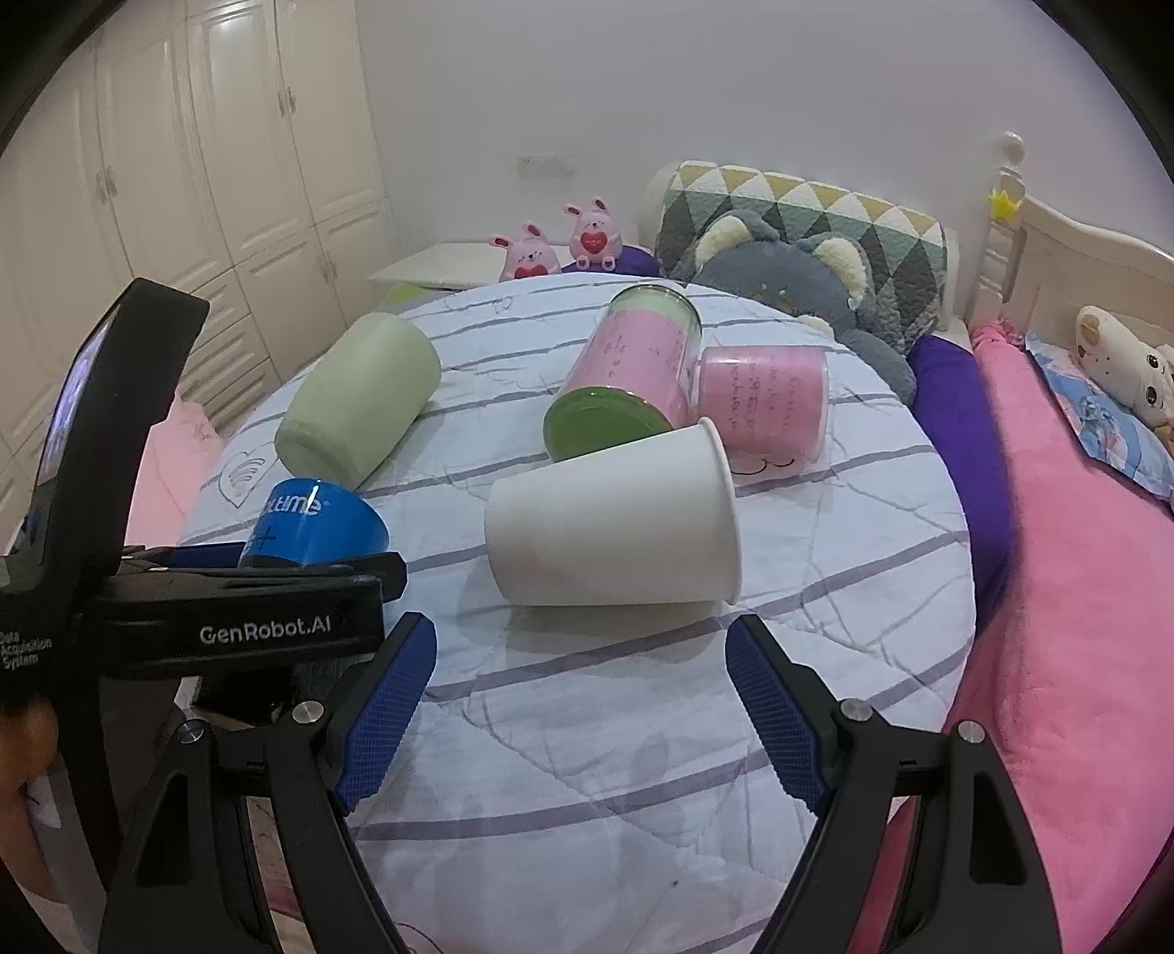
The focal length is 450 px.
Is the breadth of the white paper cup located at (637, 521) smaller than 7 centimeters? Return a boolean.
true
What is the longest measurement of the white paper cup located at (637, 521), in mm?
It comes to about 85 millimeters.
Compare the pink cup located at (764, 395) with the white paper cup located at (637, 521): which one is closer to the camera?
the white paper cup
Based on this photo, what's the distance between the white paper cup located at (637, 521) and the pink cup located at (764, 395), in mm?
That's roughly 115 millimeters.
